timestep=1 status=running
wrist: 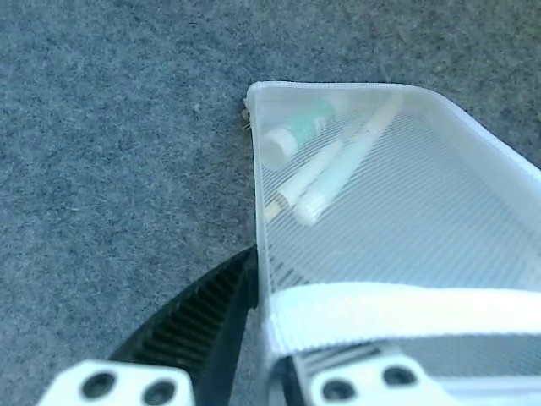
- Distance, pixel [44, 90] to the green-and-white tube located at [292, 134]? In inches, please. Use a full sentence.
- In the real scene, pixel [44, 90] and the green-and-white tube located at [292, 134] are separated by 6.8 in, point to point.
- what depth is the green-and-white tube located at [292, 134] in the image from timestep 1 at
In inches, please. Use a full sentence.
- In camera coordinates, the green-and-white tube located at [292, 134] in the image from timestep 1 has a depth of 9.7 in.
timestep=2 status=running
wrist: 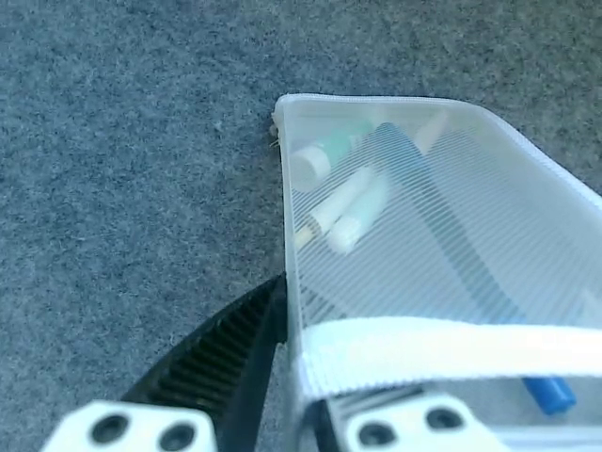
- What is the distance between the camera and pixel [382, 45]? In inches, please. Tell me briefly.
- Looking through the camera, pixel [382, 45] is about 10.5 in away.
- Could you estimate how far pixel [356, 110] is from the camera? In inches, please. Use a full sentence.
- As far as I can tell, pixel [356, 110] is 10.0 in from the camera.
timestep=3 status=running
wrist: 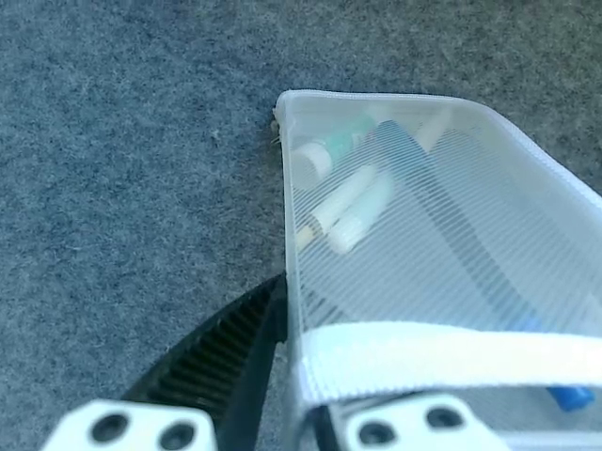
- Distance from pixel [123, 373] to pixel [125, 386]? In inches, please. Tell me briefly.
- The Euclidean distance from pixel [125, 386] to pixel [123, 373] measures 0.3 in.
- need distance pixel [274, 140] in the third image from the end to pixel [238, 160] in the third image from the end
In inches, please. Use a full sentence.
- The direct distance between pixel [274, 140] in the third image from the end and pixel [238, 160] in the third image from the end works out to 1.2 in.
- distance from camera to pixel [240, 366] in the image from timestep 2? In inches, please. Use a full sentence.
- Pixel [240, 366] in the image from timestep 2 lies at roughly 3.8 in from the camera.
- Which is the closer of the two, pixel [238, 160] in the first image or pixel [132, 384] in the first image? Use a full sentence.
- Of the two, pixel [238, 160] in the first image and pixel [132, 384] in the first image, the one nearest the camera is pixel [132, 384] in the first image.
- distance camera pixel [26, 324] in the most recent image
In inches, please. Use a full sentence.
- The depth of pixel [26, 324] in the most recent image is 9.8 in.
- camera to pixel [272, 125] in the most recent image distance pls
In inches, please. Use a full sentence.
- In camera coordinates, pixel [272, 125] in the most recent image has a depth of 10.3 in.
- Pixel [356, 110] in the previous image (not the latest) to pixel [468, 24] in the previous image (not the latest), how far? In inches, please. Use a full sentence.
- The distance of pixel [356, 110] in the previous image (not the latest) from pixel [468, 24] in the previous image (not the latest) is about 3.6 in.
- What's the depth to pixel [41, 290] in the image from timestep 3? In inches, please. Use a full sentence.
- Relative to the camera, pixel [41, 290] in the image from timestep 3 sits at a depth of 9.8 in.
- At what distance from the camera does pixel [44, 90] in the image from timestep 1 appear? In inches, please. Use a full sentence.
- Pixel [44, 90] in the image from timestep 1 lies at roughly 10.4 in from the camera.
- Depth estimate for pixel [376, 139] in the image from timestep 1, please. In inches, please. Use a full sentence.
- Pixel [376, 139] in the image from timestep 1 appears at a camera distance of 9.7 in.
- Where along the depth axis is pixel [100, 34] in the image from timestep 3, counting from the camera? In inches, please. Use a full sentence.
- The range from the camera to pixel [100, 34] in the image from timestep 3 is 10.4 in.
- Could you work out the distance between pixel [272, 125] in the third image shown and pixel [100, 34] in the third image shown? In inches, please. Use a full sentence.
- The vector from pixel [272, 125] in the third image shown to pixel [100, 34] in the third image shown has a length of 4.8 in.
